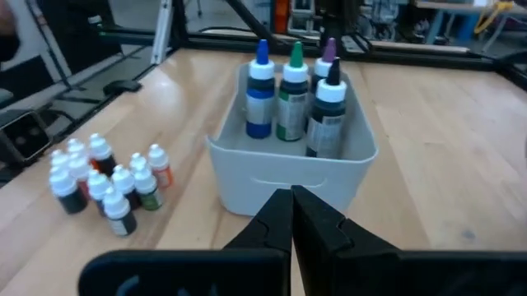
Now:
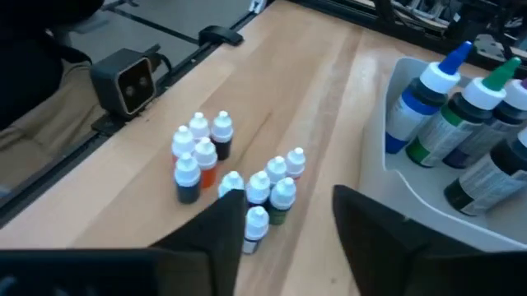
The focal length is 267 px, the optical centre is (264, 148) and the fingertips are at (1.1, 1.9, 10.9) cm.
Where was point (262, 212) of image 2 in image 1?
[113, 190]
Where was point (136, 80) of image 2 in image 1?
[25, 131]
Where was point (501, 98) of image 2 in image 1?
[306, 71]
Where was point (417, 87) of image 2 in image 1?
[251, 80]
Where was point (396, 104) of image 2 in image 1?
[246, 98]
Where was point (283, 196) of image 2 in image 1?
[142, 181]
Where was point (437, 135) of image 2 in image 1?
[283, 112]
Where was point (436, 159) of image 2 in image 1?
[294, 131]
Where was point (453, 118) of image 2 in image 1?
[284, 96]
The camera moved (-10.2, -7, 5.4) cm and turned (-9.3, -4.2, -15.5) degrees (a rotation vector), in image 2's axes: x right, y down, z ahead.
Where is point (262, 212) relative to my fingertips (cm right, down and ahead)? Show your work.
Match in image 1: (113, 190)
Lens distortion: small
With the camera's turn undone = (113, 190) rotated by (9.3, 4.2, 15.5) degrees = (138, 108)
Parallax in x = 138 − 262 = -124 px
Pixels from centre = 138 − 264 = -126 px
Depth = (focal length × move right − pixels from centre × move ahead) / parallax = (267 × (-10.2) − (-126) × 5.4) / (-124) = (-2723.4 − (-680.4)) / (-124) = -2043 / (-124) = 16.5 cm
Right of the camera = (x − centre x) × depth / focal length = (262 − 264) × 16.5 / 267 = -0.1 cm
Down from the camera = (y − centre y) × depth / focal length = (212 − 148) × 16.5 / 267 = 4.0 cm
From the fingertips = (right, down, depth) − fingertips = (-0.1, 4.0, 16.5) − (1.1, 1.9, 10.9) = (-1.2, 2.1, 5.6) cm
Would the fingertips close on that exact spot? no
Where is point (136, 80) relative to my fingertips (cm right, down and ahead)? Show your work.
Match in image 1: (25, 131)
Lens distortion: small
With the camera's turn undone = (25, 131) rotated by (9.3, 4.2, 15.5) degrees = (67, 29)
Parallax in x = 67 − 136 = -69 px
Pixels from centre = 67 − 264 = -197 px
Depth = (focal length × move right − pixels from centre × move ahead) / parallax = (267 × (-10.2) − (-197) × 5.4) / (-69) = (-2723.4 − (-1063.8)) / (-69) = -1659.6 / (-69) = 24.1 cm
Right of the camera ≈ -11.7 cm
Down from the camera ≈ -6.3 cm
From the fingertips = (right, down, depth) − fingertips = (-11.7, -6.3, 24.1) − (1.1, 1.9, 10.9) = (-12.8, -8.2, 13.2) cm
Would the fingertips close on that exact spot? no
